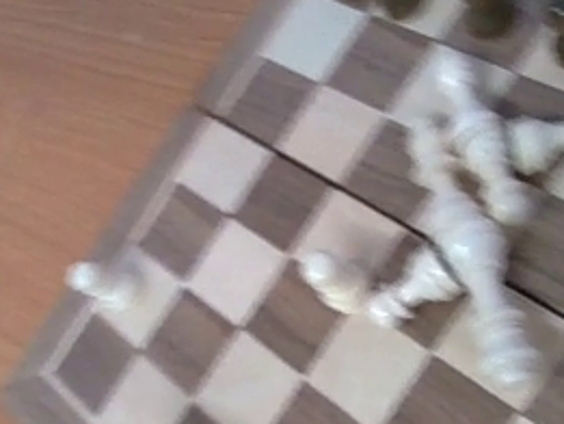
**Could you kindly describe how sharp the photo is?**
The photo is rather blurry and soft, with little fine detail.

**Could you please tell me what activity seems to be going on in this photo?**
Chess pieces appear to be being set up or tidied away on a chessboard.

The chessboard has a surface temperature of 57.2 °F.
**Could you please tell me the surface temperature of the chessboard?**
57.2 °F

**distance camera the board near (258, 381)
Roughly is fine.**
278 mm.

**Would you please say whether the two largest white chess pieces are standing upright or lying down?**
They appear to be lying down on the board.

